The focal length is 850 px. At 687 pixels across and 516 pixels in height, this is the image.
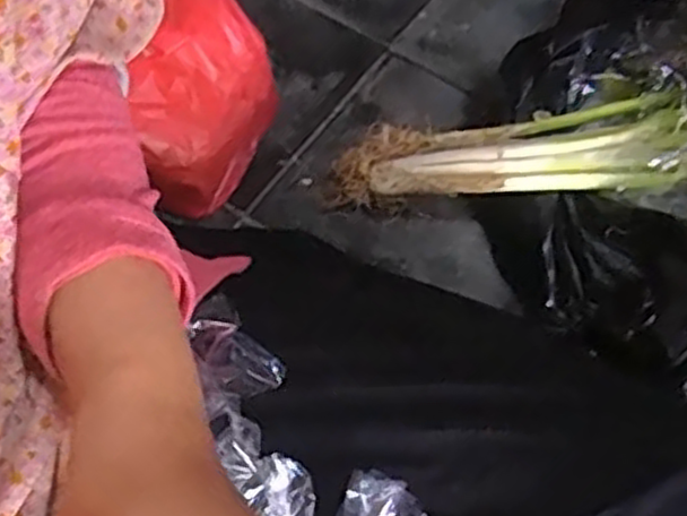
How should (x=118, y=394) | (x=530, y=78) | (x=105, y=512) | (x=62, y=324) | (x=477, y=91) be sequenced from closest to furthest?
(x=105, y=512)
(x=118, y=394)
(x=62, y=324)
(x=530, y=78)
(x=477, y=91)

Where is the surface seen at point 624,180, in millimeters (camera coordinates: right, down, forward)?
(172, -47, 535)

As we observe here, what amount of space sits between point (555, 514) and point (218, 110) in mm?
345

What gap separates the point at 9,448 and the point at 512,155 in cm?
35.1

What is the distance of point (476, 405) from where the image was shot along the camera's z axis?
13.86 inches

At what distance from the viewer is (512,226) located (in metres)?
0.591

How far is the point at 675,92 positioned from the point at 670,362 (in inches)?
6.33

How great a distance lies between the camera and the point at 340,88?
26.03 inches

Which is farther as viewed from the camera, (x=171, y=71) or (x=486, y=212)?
(x=486, y=212)

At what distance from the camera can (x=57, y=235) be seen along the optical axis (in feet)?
0.969

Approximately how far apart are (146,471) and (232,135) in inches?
13.76

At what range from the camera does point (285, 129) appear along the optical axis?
25.17 inches

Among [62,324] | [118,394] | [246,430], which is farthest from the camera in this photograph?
[246,430]

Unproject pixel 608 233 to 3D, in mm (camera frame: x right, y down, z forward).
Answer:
(163, -15, 534)

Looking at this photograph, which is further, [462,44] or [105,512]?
[462,44]

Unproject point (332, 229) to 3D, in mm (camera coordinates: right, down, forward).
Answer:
(-8, -20, 589)

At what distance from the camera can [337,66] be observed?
67.2 cm

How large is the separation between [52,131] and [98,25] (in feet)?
0.183

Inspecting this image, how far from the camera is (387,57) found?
68.1 cm

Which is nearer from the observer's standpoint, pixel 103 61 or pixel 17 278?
pixel 17 278

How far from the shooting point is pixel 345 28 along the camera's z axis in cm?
70.0

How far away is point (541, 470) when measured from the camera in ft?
1.080

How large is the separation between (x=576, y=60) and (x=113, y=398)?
41.9cm
